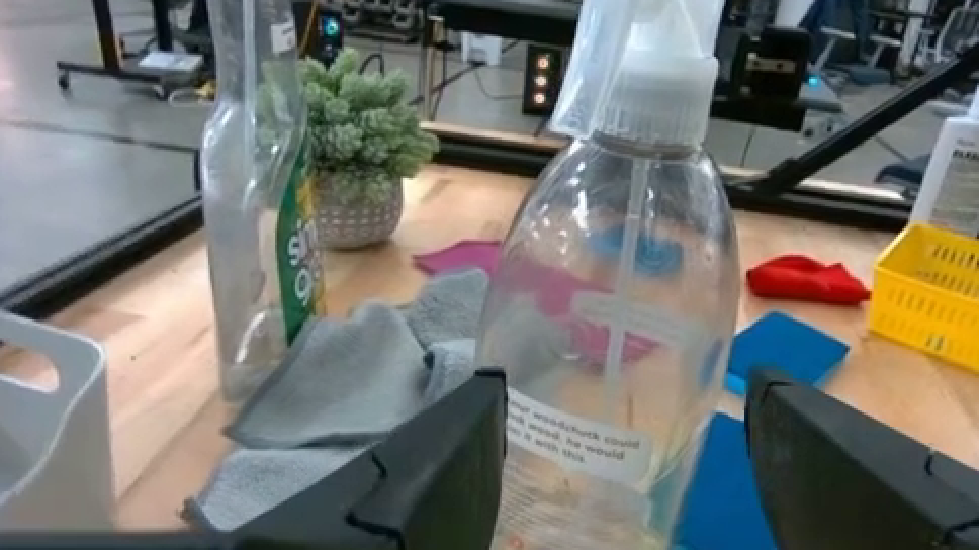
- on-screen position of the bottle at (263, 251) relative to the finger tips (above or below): above
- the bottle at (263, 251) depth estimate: 31 cm
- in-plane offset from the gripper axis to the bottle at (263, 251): left: 16 cm; down: 4 cm
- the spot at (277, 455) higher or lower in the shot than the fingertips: lower
